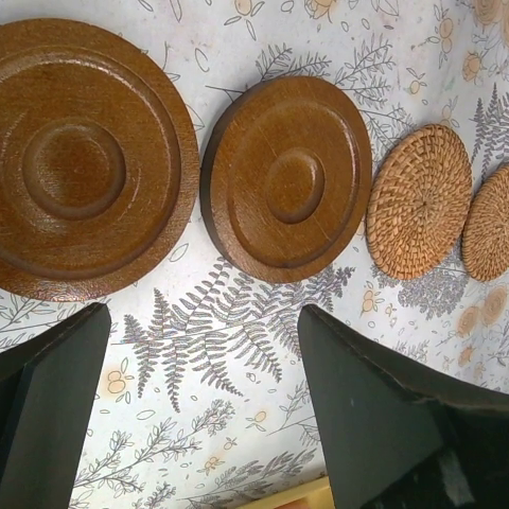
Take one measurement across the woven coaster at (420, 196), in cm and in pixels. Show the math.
True span: about 10.6 cm
Opposite edges: (403, 279), (436, 125)
Span in pixels = sqrt((436 - 403)^2 + (279 - 125)^2) = 157 px
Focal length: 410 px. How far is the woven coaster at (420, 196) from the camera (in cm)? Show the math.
Distance = focal length * true span / span in pixels = 410 * 10.6 / 157 = 27.7 cm
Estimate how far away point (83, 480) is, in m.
0.216
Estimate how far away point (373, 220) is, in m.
0.261
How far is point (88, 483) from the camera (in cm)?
21.8
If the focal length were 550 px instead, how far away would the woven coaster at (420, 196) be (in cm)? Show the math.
Distance = focal length * true span / span in pixels = 550 * 10.6 / 157 = 37.1 cm
